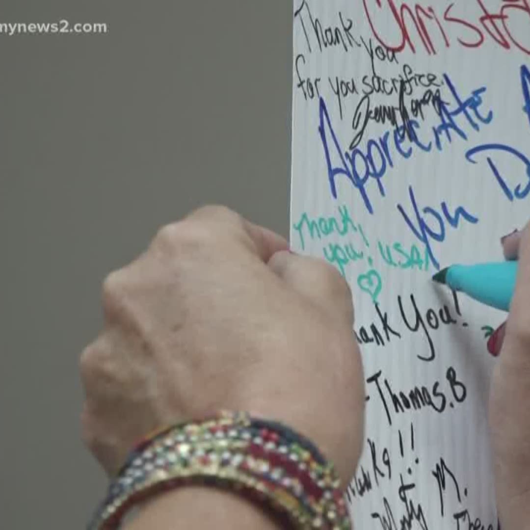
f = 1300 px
[request] Where along the depth axis is the multicolored beaded bracelet @ [232, 469], counting from the camera?
1. 0.163 m
2. 0.334 m
[reply] 2
